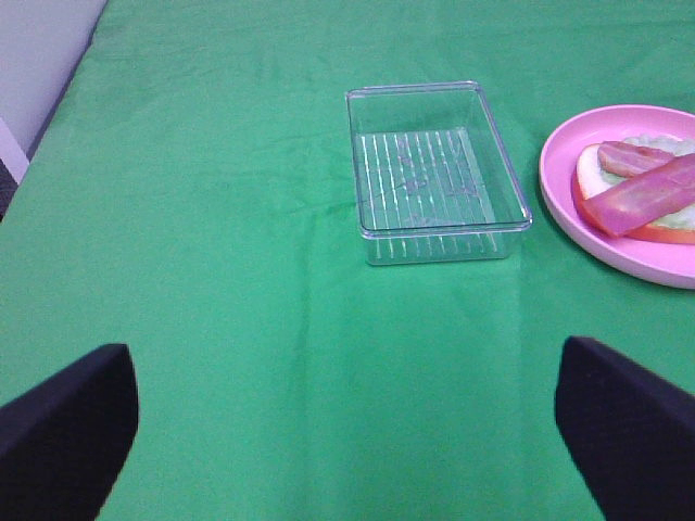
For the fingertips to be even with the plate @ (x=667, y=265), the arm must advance 11.6 inches.
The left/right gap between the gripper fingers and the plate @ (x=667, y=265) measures 10.4 inches to the right.
